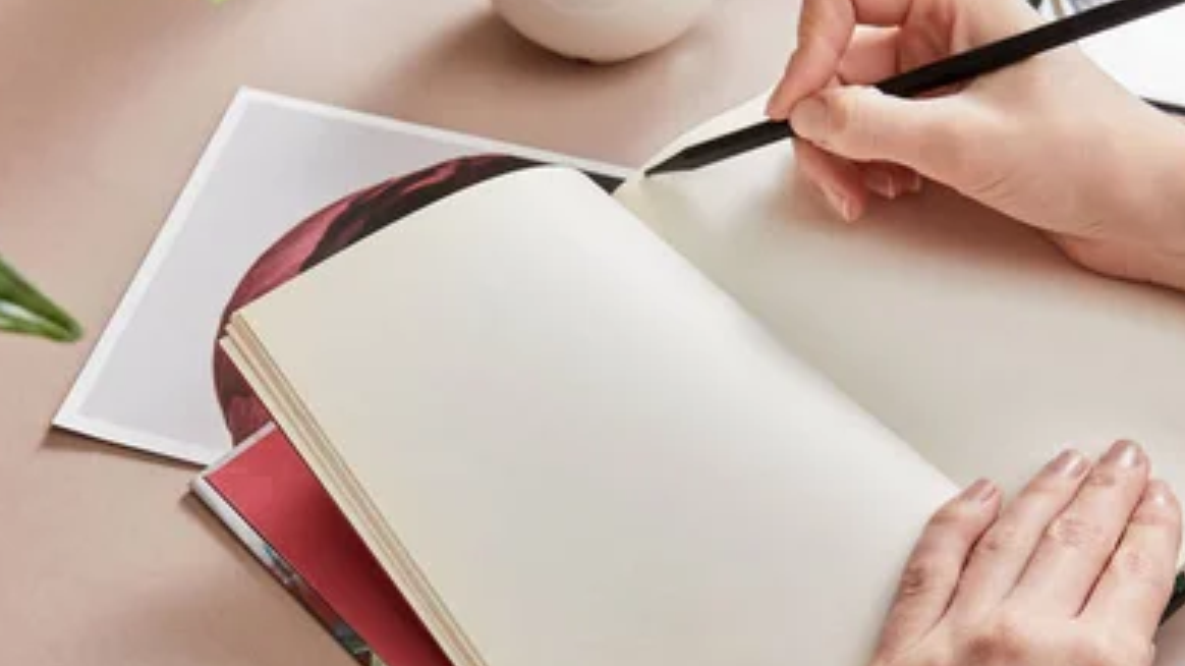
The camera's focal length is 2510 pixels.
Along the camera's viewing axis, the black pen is 64.7 cm out.
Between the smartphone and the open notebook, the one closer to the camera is the open notebook.
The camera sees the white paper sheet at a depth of 68.5 cm.
